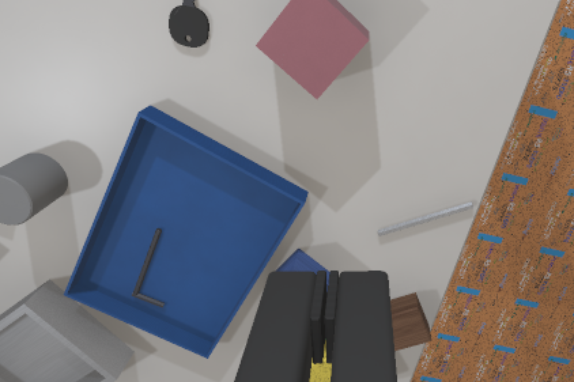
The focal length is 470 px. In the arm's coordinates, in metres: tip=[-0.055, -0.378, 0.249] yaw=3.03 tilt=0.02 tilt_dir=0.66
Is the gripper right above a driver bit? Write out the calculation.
Driver bit: pixel (425, 219)
Where the gripper would land: (352, 107)
Gap right in the picture ≈ 0.053 m
Gap up in the picture ≈ -0.083 m
Picture right, in the arm's axes = (cos(yaw), sin(yaw)) = (cos(3.03), sin(3.03)) = (-0.994, 0.111)
Picture up, in the arm's axes = (-sin(yaw), cos(yaw)) = (-0.111, -0.994)
Move = gap right * picture right + gap up * picture up = 0.053 * (-0.994, 0.111) + (-0.083) * (-0.111, -0.994) = (-0.043, 0.088) m
New position = tip + move = (-0.055, -0.378) + (-0.043, 0.088) = (-0.098, -0.290) m
Length of the move = sqrt((-0.043)^2 + 0.088^2) = 0.098 m
Lined up (within 0.02 m)? 0.098 >= 0.02, so no
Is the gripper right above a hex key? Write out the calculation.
Hex key: pixel (144, 271)
Where the gripper would land: (352, 107)
Gap right in the picture ≈ -0.164 m
Gap up in the picture ≈ -0.128 m
Picture right, in the arm's axes = (cos(yaw), sin(yaw)) = (cos(3.03), sin(3.03)) = (-0.994, 0.111)
Picture up, in the arm's axes = (-sin(yaw), cos(yaw)) = (-0.111, -0.994)
Move = gap right * picture right + gap up * picture up = -0.164 * (-0.994, 0.111) + (-0.128) * (-0.111, -0.994) = (0.177, 0.109) m
New position = tip + move = (-0.055, -0.378) + (0.177, 0.109) = (0.122, -0.269) m
Length of the move = sqrt(0.177^2 + 0.109^2) = 0.208 m
Lined up (within 0.02 m)? 0.208 >= 0.02, so no
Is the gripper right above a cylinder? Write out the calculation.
Cylinder: pixel (21, 188)
Where the gripper would land: (352, 107)
Gap right in the picture ≈ -0.210 m
Gap up in the picture ≈ -0.041 m
Picture right, in the arm's axes = (cos(yaw), sin(yaw)) = (cos(3.03), sin(3.03)) = (-0.994, 0.111)
Picture up, in the arm's axes = (-sin(yaw), cos(yaw)) = (-0.111, -0.994)
Move = gap right * picture right + gap up * picture up = -0.210 * (-0.994, 0.111) + (-0.041) * (-0.111, -0.994) = (0.213, 0.017) m
New position = tip + move = (-0.055, -0.378) + (0.213, 0.017) = (0.158, -0.361) m
Length of the move = sqrt(0.213^2 + 0.017^2) = 0.214 m
Lined up (within 0.02 m)? 0.214 >= 0.02, so no
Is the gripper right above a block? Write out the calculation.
Block: pixel (313, 38)
Where the gripper would land: (352, 107)
Gap right in the picture ≈ -0.019 m
Gap up in the picture ≈ 0.049 m
Picture right, in the arm's axes = (cos(yaw), sin(yaw)) = (cos(3.03), sin(3.03)) = (-0.994, 0.111)
Picture up, in the arm's axes = (-sin(yaw), cos(yaw)) = (-0.111, -0.994)
Move = gap right * picture right + gap up * picture up = -0.019 * (-0.994, 0.111) + 0.049 * (-0.111, -0.994) = (0.013, -0.051) m
New position = tip + move = (-0.055, -0.378) + (0.013, -0.051) = (-0.042, -0.429) m
Length of the move = sqrt(0.013^2 + (-0.051)^2) = 0.053 m
Lined up (within 0.02 m)? 0.053 >= 0.02, so no
